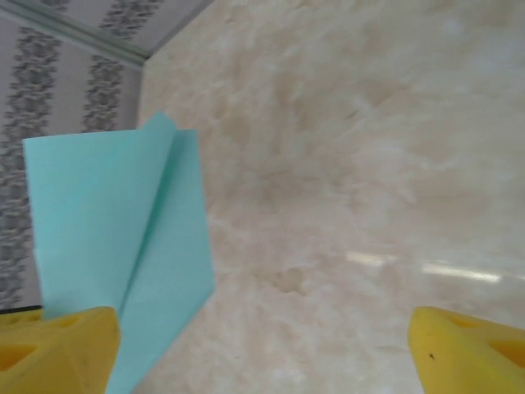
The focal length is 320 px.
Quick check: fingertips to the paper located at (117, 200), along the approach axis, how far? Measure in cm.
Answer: 7.9
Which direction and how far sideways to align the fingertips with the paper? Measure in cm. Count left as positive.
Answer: 7.4
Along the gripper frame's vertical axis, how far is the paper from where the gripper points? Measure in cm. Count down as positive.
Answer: -0.1
